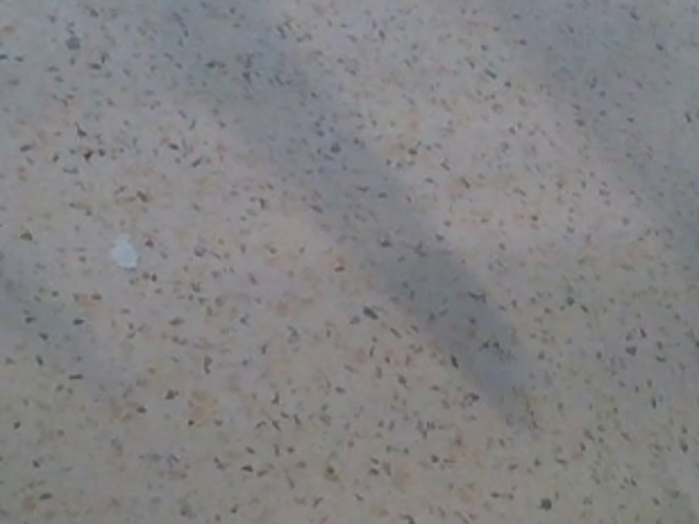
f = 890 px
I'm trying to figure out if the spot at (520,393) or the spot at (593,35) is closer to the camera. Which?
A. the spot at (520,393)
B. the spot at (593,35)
A
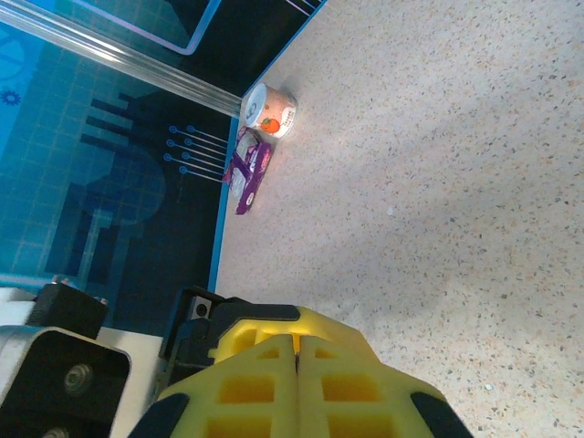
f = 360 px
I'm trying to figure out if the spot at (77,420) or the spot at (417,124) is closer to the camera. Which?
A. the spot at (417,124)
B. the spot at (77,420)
B
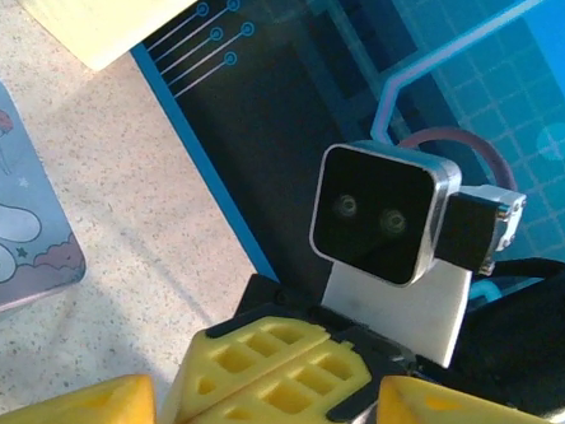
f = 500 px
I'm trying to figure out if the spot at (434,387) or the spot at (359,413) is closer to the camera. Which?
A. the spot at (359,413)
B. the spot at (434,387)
B
